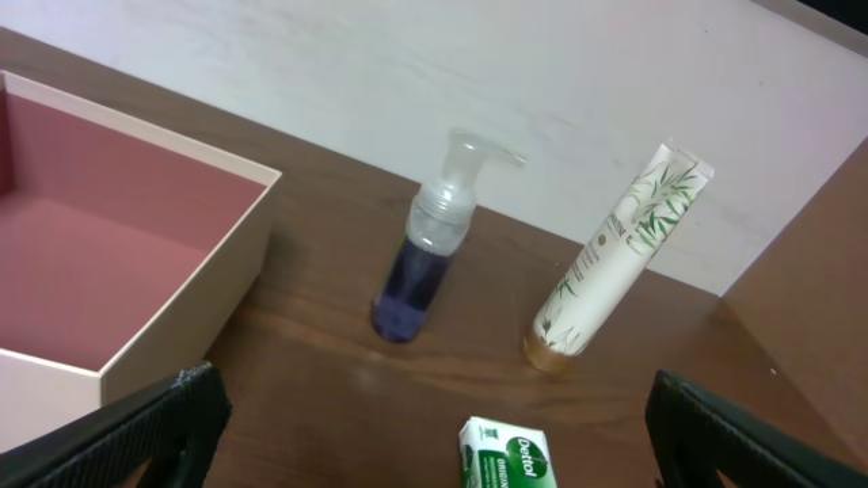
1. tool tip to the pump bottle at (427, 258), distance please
22 centimeters.
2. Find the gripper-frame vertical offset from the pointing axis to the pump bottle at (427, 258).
Down: 7 centimeters.
